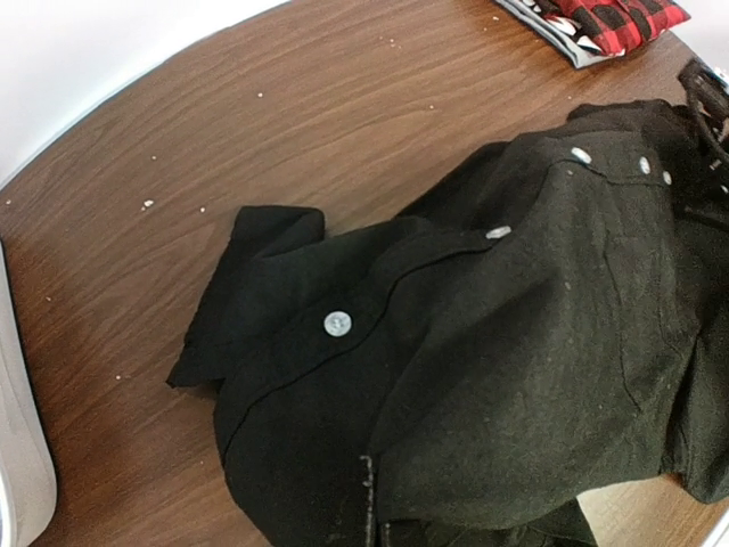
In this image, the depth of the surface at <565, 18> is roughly 32 cm.
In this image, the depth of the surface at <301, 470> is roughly 18 cm.
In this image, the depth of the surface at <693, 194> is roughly 25 cm.
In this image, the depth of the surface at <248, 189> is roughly 28 cm.
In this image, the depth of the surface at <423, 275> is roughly 20 cm.
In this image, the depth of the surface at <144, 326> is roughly 25 cm.
